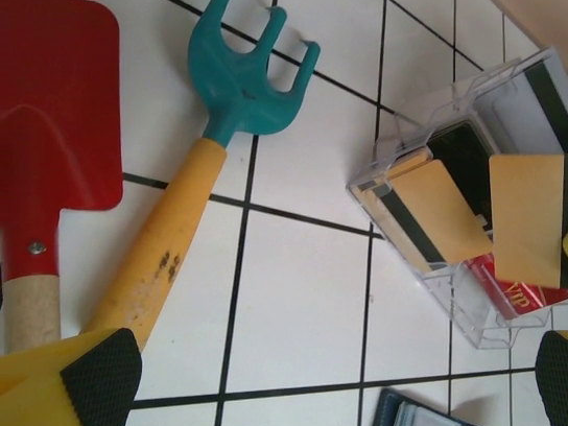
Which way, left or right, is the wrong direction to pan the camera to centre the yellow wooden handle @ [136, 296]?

right

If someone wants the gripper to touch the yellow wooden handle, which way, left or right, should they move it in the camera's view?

left

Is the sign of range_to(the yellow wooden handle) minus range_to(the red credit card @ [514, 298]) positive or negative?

negative

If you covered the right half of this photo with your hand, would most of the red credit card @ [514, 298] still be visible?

no

